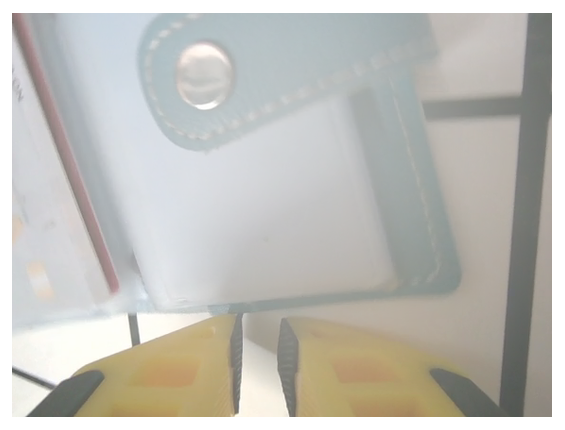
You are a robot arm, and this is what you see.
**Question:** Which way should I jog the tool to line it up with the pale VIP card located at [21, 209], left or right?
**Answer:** Confirmed: left.

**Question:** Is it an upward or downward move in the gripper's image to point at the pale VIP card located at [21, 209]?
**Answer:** Up, in the camera frame.

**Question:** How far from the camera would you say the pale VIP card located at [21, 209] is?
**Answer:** The camera is 11cm from the pale VIP card located at [21, 209].

